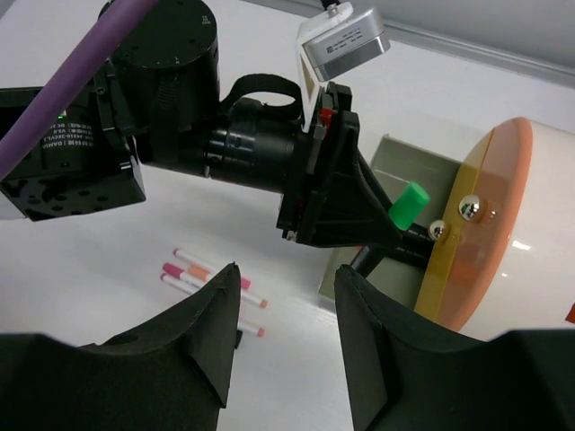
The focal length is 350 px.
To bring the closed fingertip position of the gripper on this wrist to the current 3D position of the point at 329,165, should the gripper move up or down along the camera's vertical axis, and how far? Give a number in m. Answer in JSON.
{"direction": "up", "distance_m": 0.057}

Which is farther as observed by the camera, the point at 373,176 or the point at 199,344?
the point at 373,176

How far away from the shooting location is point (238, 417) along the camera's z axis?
44.3 centimetres

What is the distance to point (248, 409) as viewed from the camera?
0.45 metres

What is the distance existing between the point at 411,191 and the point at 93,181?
0.22m

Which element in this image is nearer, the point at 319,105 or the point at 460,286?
the point at 319,105

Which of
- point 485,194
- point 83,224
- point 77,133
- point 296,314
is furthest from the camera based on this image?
point 83,224

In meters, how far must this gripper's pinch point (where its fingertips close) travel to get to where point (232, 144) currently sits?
0.11

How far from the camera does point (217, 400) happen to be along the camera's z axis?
0.330ft

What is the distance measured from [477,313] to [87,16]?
2.643 feet

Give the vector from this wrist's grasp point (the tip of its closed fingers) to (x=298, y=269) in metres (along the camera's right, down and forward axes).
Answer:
(0.009, 0.048, 0.345)

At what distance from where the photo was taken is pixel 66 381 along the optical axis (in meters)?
0.04

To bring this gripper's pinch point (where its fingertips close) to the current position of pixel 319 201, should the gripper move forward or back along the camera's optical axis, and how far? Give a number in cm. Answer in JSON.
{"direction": "forward", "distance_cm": 9.4}

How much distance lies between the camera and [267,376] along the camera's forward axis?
1.494ft

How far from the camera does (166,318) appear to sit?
89 millimetres

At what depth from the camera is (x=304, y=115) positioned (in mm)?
213

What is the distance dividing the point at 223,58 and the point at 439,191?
1.384 ft

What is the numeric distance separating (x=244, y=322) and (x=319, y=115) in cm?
34.0

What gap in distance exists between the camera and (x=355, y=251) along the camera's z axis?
463 millimetres

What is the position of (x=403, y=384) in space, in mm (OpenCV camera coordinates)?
(19, 29, 61)

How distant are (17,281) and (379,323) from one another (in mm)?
620

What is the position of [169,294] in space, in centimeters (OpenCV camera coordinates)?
(-17.6, 10.5, 49.7)

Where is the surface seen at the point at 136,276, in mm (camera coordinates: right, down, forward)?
(-229, 81, 509)

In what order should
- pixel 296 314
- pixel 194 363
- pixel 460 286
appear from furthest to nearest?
pixel 296 314, pixel 460 286, pixel 194 363

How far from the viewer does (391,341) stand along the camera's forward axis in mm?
72

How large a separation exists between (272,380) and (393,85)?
477 mm

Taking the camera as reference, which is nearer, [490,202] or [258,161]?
[258,161]
